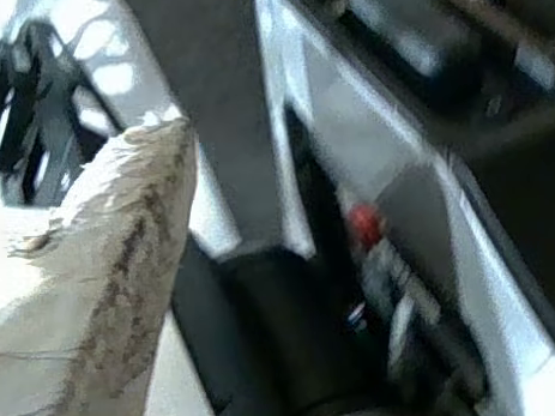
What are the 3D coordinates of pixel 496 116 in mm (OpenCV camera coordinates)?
(94, -39, 323)

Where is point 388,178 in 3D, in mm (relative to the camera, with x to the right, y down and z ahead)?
(55, -14, 375)

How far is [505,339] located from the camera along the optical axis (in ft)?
1.042

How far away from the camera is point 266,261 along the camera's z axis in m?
0.464

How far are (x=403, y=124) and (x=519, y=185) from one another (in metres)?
0.060

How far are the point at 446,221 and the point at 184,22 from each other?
1.806 ft

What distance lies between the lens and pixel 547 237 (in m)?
0.297

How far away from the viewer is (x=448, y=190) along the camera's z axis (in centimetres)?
31.0

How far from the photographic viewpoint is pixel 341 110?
0.408m

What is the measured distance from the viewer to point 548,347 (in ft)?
0.946

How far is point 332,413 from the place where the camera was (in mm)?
412

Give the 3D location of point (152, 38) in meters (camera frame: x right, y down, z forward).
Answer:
(-0.124, -0.172, 0.810)

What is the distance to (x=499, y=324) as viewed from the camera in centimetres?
31.7

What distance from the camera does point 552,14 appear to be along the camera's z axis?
1.409 feet
